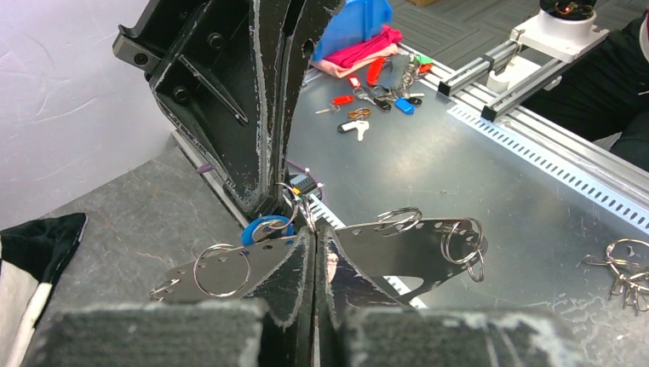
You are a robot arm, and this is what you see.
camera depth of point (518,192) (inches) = 24
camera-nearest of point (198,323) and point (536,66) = point (198,323)
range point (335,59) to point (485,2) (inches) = 96
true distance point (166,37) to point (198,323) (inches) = 7
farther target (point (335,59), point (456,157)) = point (335,59)
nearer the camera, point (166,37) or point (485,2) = point (166,37)
